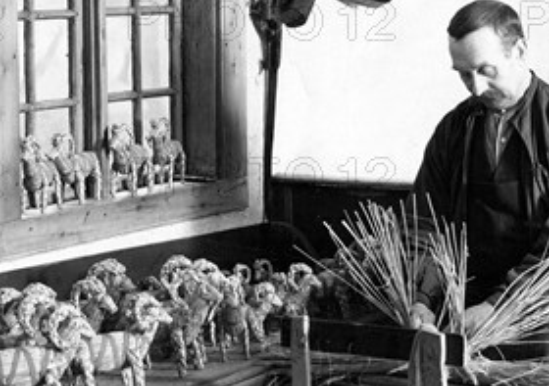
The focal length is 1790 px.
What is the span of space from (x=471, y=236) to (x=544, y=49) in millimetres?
3902

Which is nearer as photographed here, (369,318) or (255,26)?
(369,318)

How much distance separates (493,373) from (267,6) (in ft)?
7.23

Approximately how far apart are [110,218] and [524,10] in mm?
3853

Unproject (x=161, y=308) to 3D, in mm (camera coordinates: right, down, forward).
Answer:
(-339, 348, 5388)

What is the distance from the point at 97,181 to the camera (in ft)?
20.4

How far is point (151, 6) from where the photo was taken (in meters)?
6.69

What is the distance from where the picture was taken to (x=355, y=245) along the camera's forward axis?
6.74 meters

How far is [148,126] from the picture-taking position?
22.0ft

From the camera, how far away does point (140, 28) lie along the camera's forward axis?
21.8 ft

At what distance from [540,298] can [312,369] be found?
771 millimetres

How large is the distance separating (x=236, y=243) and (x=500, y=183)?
4.84 ft

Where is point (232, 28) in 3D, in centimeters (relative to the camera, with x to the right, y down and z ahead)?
(-16, -63, 687)

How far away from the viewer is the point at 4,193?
18.7 feet

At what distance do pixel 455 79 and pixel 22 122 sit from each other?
287 cm

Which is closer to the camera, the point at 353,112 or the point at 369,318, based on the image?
the point at 369,318

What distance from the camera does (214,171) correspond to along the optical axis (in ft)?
22.6

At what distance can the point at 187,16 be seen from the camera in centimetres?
684

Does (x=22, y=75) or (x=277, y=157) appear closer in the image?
(x=22, y=75)

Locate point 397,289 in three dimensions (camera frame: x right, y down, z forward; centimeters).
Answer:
(39, 30, 563)

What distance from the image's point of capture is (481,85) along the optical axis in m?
5.59
